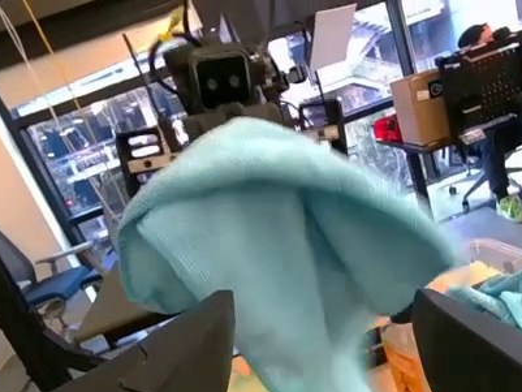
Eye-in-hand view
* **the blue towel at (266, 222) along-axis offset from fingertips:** 0.048 m
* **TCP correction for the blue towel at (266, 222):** left by 0.019 m, up by 0.007 m
